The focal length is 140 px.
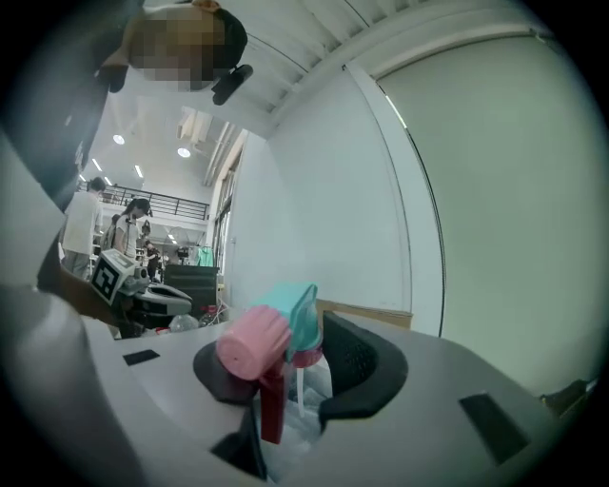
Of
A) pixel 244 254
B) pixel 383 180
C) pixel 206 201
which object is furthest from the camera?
pixel 206 201

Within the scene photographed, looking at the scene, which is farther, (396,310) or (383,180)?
(383,180)

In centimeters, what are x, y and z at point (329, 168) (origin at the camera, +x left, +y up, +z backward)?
(-16.4, 42.6, -82.5)

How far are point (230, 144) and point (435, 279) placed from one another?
20.516 feet

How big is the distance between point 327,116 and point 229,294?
95.48 inches

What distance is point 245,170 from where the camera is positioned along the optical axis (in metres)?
2.29

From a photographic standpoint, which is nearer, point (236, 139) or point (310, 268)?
point (310, 268)

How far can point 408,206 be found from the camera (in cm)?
47.4

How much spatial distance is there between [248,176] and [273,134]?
74.0 centimetres

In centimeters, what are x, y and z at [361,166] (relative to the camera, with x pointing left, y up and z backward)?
(-29.7, 36.6, -66.4)

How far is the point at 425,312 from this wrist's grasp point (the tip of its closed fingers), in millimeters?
543

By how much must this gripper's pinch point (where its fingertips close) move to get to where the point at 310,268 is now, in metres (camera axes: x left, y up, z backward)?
(-0.052, -0.124, -0.721)

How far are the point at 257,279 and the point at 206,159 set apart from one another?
709.0 centimetres

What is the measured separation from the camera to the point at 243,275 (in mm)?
1617

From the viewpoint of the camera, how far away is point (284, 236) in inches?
42.30

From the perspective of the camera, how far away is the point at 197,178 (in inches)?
215.50

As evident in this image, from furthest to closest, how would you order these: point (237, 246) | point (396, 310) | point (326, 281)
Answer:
point (237, 246), point (326, 281), point (396, 310)

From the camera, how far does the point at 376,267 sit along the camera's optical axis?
1.814 feet

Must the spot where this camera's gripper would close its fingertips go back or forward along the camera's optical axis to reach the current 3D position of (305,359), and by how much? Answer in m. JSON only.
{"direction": "back", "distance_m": 0.024}

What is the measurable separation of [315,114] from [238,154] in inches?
197.77

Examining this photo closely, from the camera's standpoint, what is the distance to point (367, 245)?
59.7cm

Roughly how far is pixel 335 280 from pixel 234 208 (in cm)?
224.8

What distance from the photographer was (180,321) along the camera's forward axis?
0.84m

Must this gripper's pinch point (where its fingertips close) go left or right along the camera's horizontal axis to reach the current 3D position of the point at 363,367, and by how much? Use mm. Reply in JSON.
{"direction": "right", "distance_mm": 40}

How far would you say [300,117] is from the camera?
1182mm

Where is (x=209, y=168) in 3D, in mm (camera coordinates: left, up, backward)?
(4216, 3156, -5511)

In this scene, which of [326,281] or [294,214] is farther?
[294,214]
